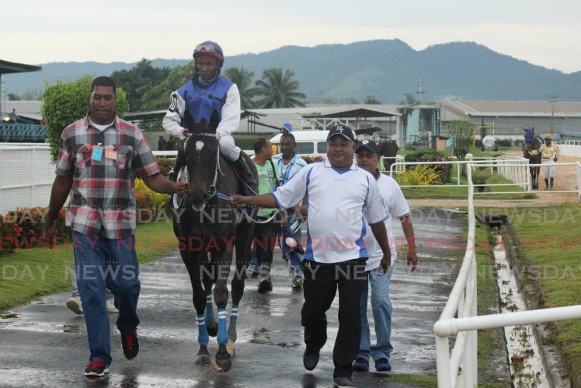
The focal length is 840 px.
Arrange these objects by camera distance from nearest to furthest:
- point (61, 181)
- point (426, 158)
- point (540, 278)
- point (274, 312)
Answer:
1. point (61, 181)
2. point (274, 312)
3. point (540, 278)
4. point (426, 158)

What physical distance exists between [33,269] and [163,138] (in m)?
28.1

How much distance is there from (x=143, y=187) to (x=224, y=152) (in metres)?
12.3

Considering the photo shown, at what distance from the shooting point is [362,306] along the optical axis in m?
7.20

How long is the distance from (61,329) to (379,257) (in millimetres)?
3428

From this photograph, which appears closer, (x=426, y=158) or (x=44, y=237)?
(x=44, y=237)

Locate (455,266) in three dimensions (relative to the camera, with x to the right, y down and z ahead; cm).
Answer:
(272, 119, 1386)

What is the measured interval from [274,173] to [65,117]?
1417 centimetres

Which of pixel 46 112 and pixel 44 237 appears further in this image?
pixel 46 112

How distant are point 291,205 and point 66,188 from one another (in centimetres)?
177

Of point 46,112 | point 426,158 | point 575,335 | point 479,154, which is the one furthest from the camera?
point 479,154

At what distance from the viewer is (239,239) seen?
8.27 meters

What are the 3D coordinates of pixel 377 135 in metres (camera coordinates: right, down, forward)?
(6.57, -4.42, 63.34)

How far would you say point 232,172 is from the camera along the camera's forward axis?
7793 millimetres

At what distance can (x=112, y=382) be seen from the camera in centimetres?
639

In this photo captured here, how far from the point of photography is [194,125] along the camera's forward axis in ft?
23.7

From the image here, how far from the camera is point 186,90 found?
7.69 metres

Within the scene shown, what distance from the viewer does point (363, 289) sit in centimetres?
671

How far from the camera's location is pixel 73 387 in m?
6.24

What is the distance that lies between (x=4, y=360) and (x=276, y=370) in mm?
2297

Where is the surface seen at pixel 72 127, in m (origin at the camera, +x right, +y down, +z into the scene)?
(-1.69, -0.51, 6.50)

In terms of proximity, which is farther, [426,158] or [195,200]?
[426,158]

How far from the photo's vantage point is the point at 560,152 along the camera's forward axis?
6092 centimetres
